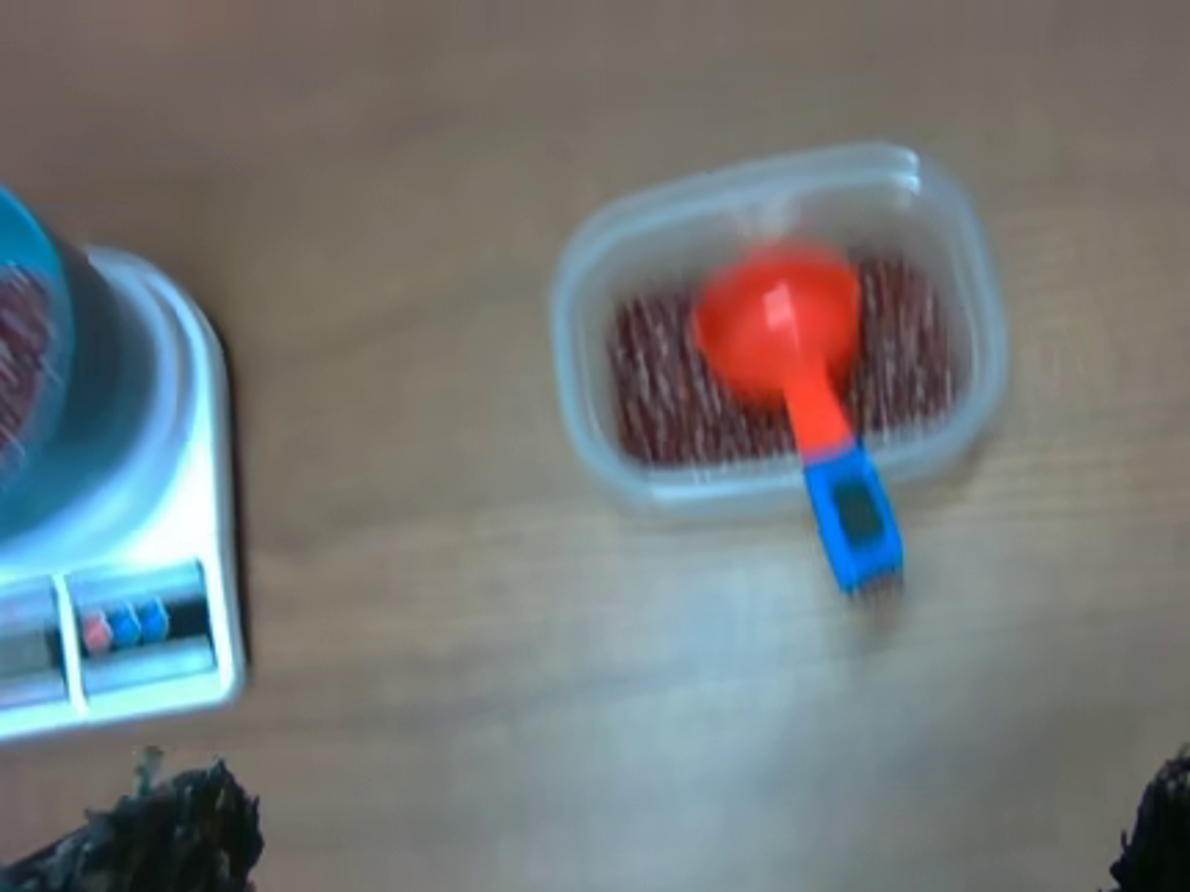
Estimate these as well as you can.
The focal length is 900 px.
The physical width of the blue handle comes out to two centimetres.
The camera sees the blue handle at a depth of twenty-nine centimetres.
